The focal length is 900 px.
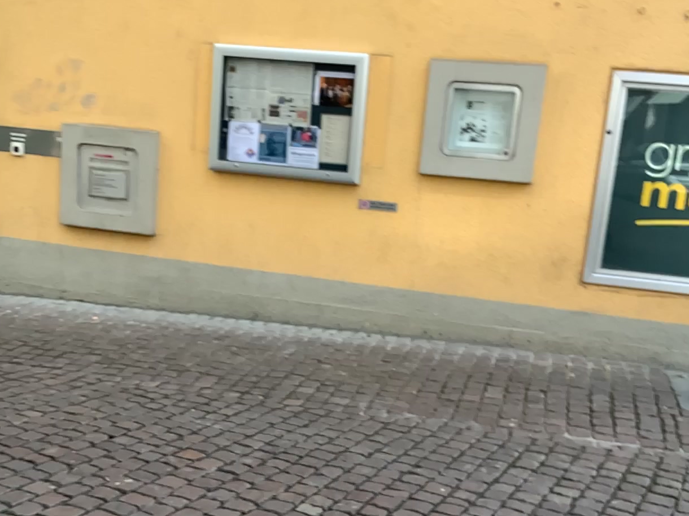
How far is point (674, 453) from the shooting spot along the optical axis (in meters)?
3.96

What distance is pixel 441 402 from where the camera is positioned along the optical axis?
4.52 meters

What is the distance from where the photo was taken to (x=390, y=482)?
11.3 ft

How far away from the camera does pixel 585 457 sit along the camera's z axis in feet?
12.6

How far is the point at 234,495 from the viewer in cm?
323

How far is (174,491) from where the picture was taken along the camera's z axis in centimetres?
323

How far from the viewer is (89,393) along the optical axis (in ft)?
14.2

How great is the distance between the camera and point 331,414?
4.22 m

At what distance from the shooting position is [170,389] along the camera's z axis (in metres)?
4.48
